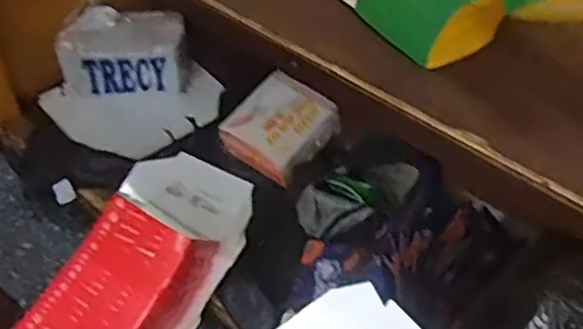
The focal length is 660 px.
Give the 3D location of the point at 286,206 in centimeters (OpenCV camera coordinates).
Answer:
(-0.9, 8.1, 129.9)

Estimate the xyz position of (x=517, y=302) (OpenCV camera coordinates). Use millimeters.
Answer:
(323, 197, 959)

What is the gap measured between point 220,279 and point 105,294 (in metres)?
0.19

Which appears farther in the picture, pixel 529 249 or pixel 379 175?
pixel 379 175

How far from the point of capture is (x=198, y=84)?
1541 millimetres

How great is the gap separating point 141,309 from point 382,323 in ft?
2.08

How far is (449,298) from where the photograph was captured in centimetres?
96.1

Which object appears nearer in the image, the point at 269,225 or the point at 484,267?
the point at 484,267

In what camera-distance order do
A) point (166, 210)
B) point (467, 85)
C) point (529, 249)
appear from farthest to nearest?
point (166, 210) > point (529, 249) > point (467, 85)

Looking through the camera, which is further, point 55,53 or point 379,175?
point 55,53

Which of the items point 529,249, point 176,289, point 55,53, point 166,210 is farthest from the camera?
point 55,53

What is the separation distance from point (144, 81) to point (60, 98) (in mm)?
186

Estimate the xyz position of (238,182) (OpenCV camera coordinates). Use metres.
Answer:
(-0.101, 0.033, 1.268)

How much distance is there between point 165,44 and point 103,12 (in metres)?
0.15

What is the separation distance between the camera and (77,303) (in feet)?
3.65

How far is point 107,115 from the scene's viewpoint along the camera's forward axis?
4.863 feet

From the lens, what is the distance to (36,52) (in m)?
1.43

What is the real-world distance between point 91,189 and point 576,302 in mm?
909

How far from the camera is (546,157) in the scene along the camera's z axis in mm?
566

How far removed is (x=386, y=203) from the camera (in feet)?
4.12

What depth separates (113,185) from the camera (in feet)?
4.46

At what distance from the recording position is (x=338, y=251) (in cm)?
115.8

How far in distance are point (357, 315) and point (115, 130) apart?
3.418 ft
